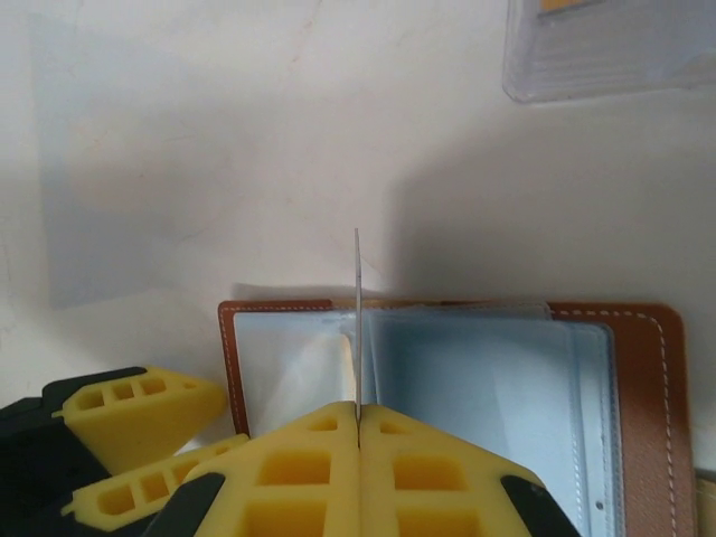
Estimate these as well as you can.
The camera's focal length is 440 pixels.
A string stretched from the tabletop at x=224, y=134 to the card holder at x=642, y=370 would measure 16.8 cm.
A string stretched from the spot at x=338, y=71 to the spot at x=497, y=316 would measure 9.4 cm.
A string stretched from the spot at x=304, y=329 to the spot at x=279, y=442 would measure 9.2 cm.
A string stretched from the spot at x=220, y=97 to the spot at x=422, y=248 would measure 11.1 cm.
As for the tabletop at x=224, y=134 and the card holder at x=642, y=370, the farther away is the tabletop.
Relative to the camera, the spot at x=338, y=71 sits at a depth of 14.6 cm.
